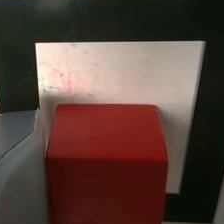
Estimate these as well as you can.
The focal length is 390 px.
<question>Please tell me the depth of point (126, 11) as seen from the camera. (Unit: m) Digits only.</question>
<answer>0.15</answer>
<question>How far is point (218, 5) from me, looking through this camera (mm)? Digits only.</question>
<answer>146</answer>
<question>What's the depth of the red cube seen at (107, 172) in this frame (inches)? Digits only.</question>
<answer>5</answer>
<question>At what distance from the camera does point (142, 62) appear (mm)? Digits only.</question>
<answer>155</answer>
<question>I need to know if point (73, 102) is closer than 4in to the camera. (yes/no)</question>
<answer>no</answer>
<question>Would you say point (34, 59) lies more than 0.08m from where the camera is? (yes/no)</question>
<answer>yes</answer>
